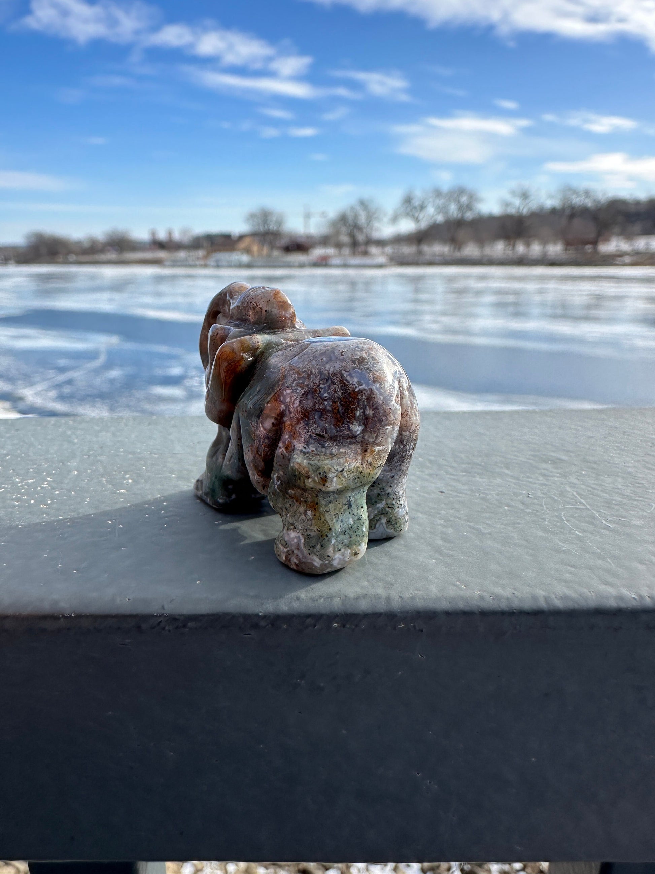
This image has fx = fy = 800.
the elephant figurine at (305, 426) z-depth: 108 millimetres
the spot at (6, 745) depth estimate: 112 millimetres
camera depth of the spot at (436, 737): 113 millimetres
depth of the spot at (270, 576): 115 millimetres
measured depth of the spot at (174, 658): 109 millimetres
